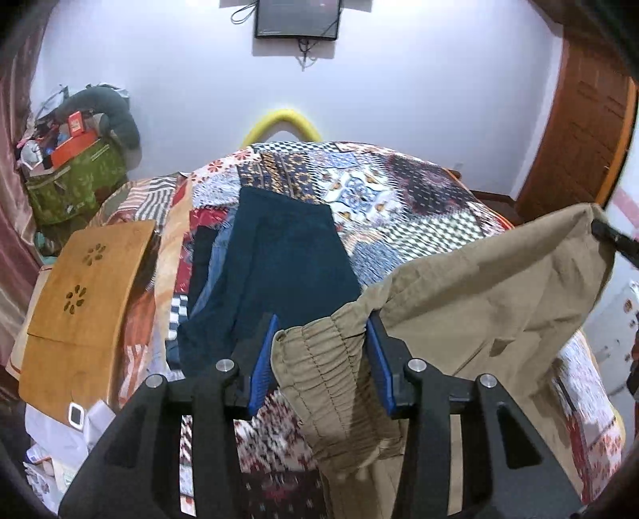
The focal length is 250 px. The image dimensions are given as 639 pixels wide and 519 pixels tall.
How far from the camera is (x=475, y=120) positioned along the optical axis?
4.220ft

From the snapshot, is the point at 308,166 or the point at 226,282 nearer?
the point at 226,282

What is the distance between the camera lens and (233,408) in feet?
0.198

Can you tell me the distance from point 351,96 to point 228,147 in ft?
2.462

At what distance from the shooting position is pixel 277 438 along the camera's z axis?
20.9 cm

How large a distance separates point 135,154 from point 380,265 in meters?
1.551

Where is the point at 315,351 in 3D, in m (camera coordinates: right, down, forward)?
(-0.003, 0.047, 0.117)

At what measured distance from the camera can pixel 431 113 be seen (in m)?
1.254

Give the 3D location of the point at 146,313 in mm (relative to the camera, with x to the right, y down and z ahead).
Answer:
(-349, 112, 390)

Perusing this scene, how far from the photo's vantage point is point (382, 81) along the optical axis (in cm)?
108.8

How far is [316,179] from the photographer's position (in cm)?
57.2

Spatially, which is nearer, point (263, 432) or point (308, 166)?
point (263, 432)

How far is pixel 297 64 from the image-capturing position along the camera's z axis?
3.183 feet

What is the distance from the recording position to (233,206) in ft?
1.532

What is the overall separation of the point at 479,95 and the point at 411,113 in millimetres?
590

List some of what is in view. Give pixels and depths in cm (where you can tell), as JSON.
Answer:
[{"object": "dark teal garment", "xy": [279, 263], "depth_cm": 36.3}, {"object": "patchwork bedspread", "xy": [399, 195], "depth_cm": 56.6}, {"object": "wooden lap table", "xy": [84, 295]}]

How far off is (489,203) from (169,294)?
90.78 inches

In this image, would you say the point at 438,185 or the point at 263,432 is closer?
the point at 263,432
